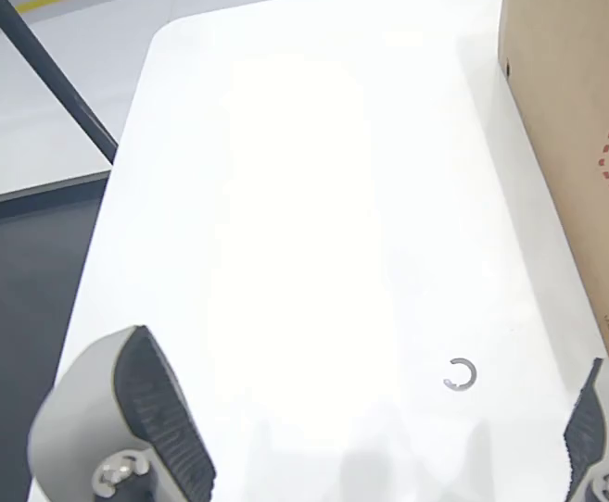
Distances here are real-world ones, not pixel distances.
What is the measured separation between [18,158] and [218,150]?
1528mm

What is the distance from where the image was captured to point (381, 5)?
17.50 inches

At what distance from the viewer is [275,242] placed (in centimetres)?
31.1

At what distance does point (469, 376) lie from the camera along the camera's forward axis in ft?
0.720

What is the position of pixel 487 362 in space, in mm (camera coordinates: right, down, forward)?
(97, 58, 221)

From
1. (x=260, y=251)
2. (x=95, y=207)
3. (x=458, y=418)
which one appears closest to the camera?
(x=458, y=418)

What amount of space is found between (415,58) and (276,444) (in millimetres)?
323

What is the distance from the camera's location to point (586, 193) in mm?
219

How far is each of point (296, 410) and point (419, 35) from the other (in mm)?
335

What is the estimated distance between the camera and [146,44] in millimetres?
1852

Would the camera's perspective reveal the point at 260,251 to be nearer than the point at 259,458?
No

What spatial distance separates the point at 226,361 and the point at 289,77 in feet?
0.852

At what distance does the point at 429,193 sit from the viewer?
0.302 meters

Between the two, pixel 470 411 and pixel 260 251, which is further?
pixel 260 251

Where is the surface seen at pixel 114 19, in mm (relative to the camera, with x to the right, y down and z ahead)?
(-737, -891, 2018)

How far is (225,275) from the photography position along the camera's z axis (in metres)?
0.305

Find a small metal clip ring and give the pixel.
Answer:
(460, 375)

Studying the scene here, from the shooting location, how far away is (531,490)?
0.583ft
